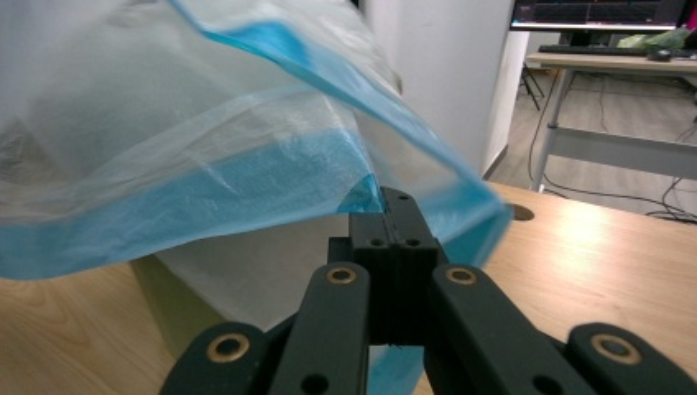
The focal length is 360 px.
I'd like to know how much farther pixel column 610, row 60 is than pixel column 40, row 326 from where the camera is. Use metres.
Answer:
roughly 0.97 m
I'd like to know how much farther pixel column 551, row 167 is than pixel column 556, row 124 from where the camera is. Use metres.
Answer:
roughly 0.56 m
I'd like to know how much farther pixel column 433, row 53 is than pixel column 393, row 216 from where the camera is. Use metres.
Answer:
roughly 1.65 m
